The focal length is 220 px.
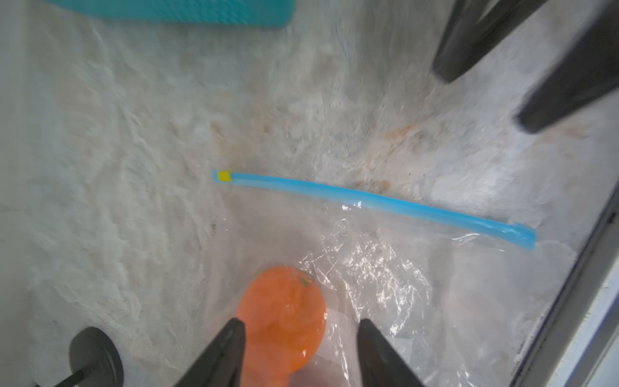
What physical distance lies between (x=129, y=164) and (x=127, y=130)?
0.040 m

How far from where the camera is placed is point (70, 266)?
1.143ft

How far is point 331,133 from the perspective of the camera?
0.196m

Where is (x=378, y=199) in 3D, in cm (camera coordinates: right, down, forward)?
(6.9, -0.3, 18.9)

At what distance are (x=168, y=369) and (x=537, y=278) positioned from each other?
1.382 feet

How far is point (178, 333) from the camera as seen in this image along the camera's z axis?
0.941ft

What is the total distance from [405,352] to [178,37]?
377 millimetres

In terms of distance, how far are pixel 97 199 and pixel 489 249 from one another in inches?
18.13

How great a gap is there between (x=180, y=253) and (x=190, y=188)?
80mm

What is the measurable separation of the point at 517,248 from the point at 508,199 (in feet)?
0.116

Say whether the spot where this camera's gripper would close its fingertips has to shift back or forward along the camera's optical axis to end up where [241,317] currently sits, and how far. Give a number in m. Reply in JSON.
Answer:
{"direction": "forward", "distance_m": 0.086}

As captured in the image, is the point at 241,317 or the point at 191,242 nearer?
the point at 241,317

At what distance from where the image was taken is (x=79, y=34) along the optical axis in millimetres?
284

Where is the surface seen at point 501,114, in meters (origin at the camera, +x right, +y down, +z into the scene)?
(0.146, -0.060, 0.156)

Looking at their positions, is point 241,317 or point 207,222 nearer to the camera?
point 241,317

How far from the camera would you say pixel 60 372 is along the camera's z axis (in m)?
0.395

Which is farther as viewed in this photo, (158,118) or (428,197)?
(158,118)

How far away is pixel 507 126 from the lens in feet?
0.510

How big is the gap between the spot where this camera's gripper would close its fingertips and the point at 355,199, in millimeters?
124

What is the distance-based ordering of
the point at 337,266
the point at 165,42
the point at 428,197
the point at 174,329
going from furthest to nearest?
the point at 174,329
the point at 165,42
the point at 337,266
the point at 428,197

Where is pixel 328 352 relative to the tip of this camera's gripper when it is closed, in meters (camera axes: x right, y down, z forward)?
(0.029, 0.092, 0.126)

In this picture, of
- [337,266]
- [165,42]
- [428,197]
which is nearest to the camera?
[428,197]

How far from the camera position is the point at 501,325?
17.0 cm

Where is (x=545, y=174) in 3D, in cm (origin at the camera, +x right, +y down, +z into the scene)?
(17.2, -1.9, 15.2)

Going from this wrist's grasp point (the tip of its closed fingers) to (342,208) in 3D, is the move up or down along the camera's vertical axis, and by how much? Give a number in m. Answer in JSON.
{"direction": "up", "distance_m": 0.045}

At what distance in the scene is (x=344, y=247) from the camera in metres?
0.204

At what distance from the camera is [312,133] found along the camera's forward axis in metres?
0.202
